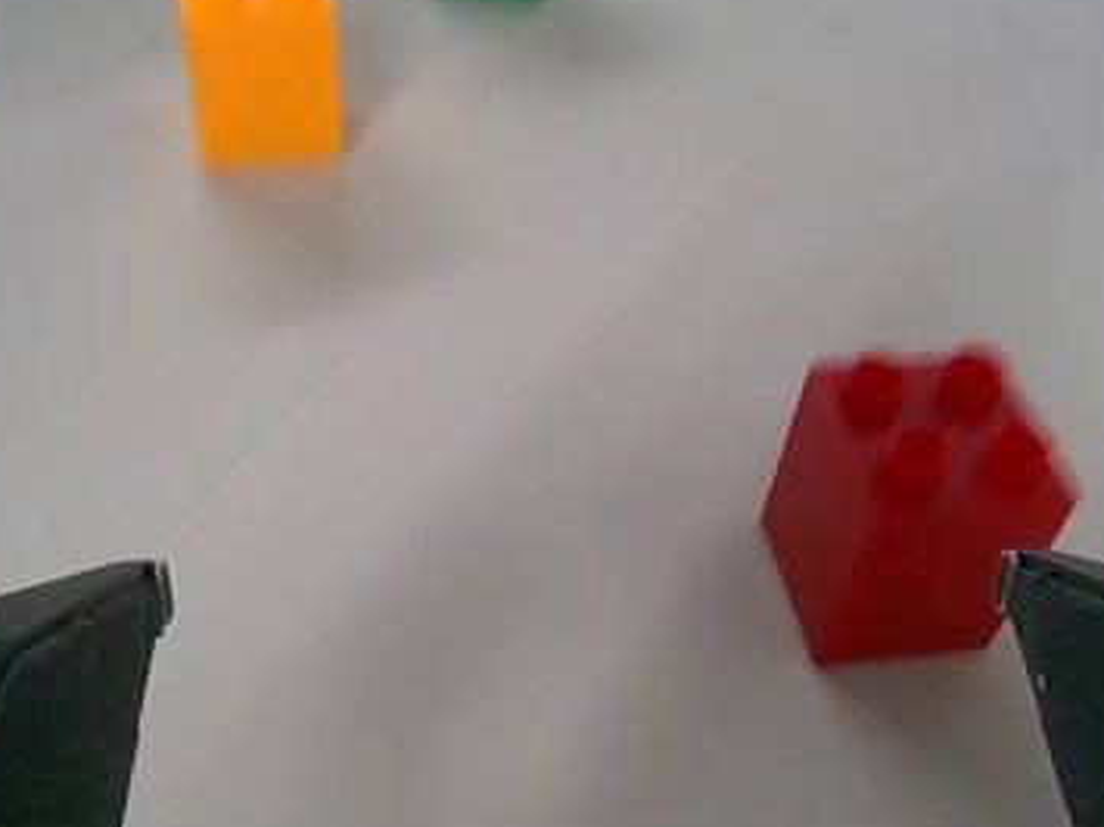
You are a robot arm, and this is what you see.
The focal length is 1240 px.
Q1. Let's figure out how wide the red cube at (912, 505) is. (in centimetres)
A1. 4.9

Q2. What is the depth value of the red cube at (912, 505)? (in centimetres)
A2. 16.8

